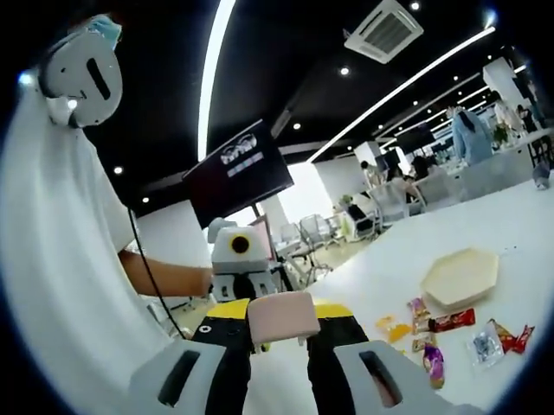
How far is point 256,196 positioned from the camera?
851 millimetres

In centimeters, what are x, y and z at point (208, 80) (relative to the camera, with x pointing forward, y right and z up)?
(134.2, -71.3, 131.7)

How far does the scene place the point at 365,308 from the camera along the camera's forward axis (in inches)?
15.00

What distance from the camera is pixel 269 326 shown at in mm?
67

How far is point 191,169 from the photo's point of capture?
0.949 metres

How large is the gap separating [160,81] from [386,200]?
303.6 centimetres

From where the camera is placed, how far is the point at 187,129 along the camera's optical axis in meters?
2.394

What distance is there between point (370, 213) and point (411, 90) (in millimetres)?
3729

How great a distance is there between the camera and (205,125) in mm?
2028

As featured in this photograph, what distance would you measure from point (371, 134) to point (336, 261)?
4.356 metres

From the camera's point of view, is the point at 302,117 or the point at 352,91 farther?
the point at 302,117

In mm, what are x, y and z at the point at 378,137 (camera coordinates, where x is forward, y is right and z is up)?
(5149, 3302, 2582)

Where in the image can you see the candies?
(452,321)

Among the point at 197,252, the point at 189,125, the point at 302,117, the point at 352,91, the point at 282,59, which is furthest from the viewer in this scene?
the point at 197,252

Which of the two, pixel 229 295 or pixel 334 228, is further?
pixel 334 228

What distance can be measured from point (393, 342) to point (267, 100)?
3267mm

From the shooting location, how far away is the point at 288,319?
6.7 centimetres

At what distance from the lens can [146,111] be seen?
1.629 metres
